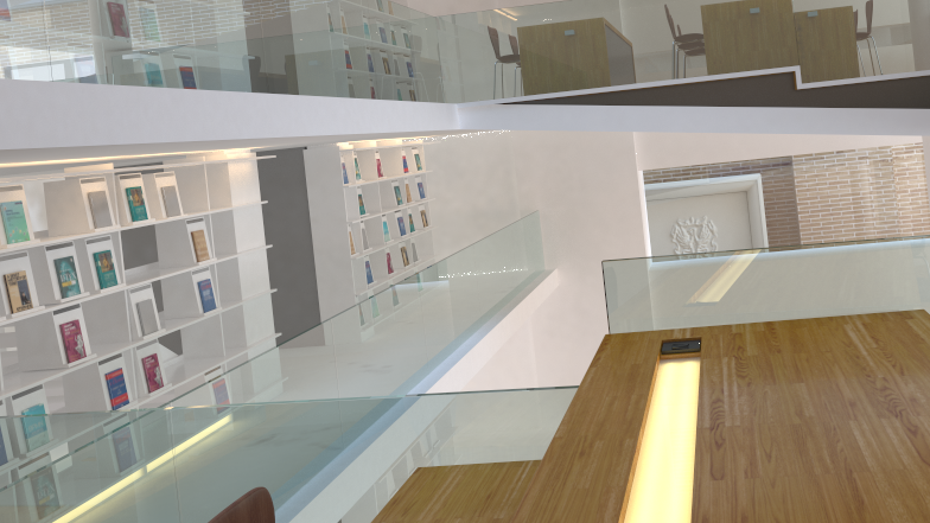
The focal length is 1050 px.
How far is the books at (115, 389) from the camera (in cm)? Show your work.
Opposite edges: (113, 370), (121, 407)
Actual size ≈ 21.0 cm
Size in pixels = √((121 - 113)² + (407 - 370)²) = 38 px
Distance = focal length · actual size / size in pixels = 1050 · 21.0 / 38 = 580.3 cm
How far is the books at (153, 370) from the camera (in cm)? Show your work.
Opposite edges: (148, 355), (156, 390)
Actual size ≈ 21.4 cm
Size in pixels = √((156 - 148)² + (390 - 355)²) = 36 px
Distance = focal length · actual size / size in pixels = 1050 · 21.4 / 36 = 624.2 cm
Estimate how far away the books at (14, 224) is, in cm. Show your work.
Opposite edges: (10, 200), (18, 242)
Actual size ≈ 20.6 cm
Size in pixels = √((18 - 10)² + (242 - 200)²) = 43 px
Distance = focal length · actual size / size in pixels = 1050 · 20.6 / 43 = 503.0 cm
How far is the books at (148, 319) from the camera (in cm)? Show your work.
Opposite edges: (143, 299), (151, 333)
Actual size ≈ 20.3 cm
Size in pixels = √((151 - 143)² + (333 - 299)²) = 35 px
Distance = focal length · actual size / size in pixels = 1050 · 20.3 / 35 = 609.0 cm
